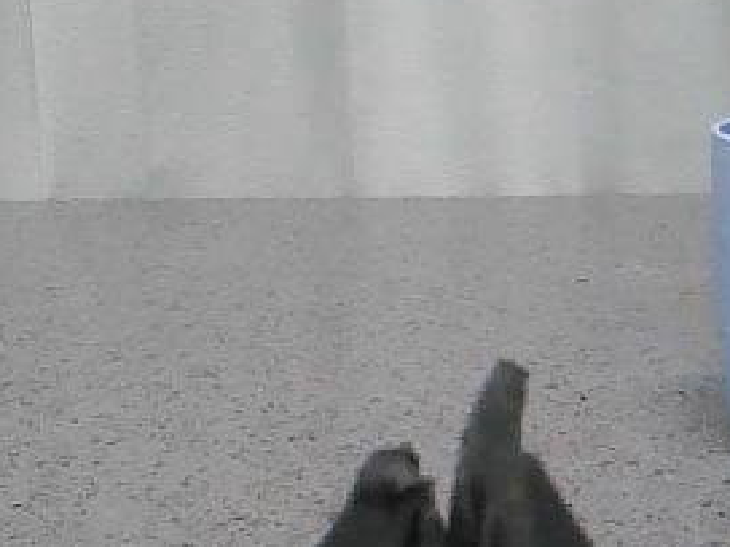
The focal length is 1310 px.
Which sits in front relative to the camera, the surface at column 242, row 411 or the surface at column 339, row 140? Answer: the surface at column 242, row 411
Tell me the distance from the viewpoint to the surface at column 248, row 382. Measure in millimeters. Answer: 505 mm
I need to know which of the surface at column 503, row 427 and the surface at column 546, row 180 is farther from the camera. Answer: the surface at column 546, row 180
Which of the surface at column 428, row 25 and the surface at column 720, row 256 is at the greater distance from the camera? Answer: the surface at column 428, row 25
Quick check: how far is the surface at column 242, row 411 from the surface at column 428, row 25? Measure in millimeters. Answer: 369 mm
